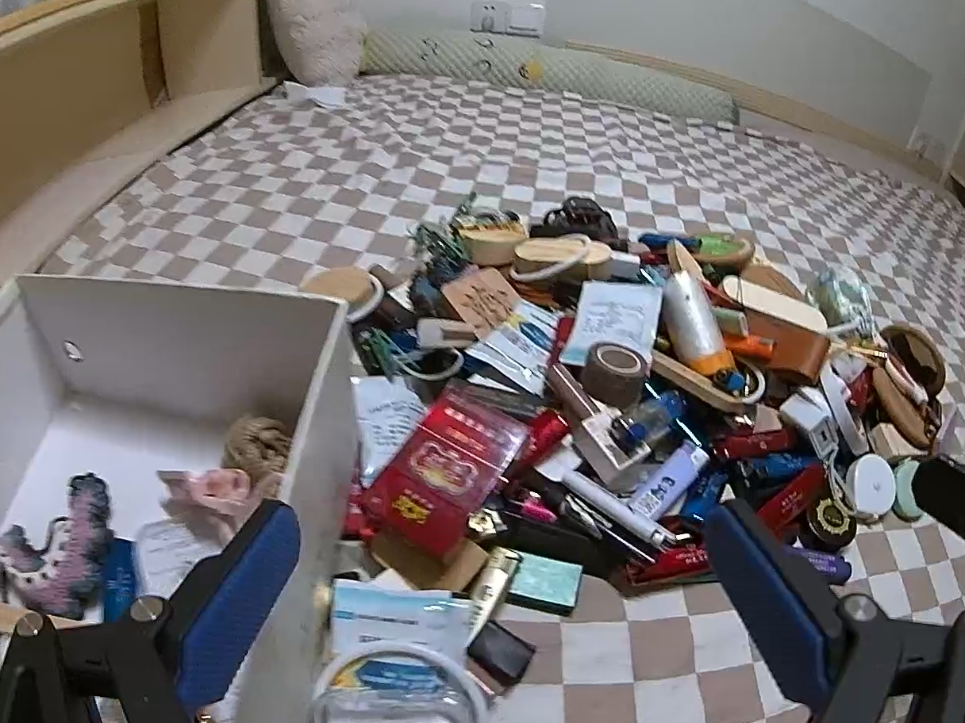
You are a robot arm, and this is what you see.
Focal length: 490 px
Question: Is it the white box at x=263, y=346 or the brown bandage roll at x=615, y=371 that's closer to the camera?
Answer: The white box

Question: Width across the brown bandage roll at x=615, y=371, please. I need it in centimetres.
Answer: 3.9 centimeters

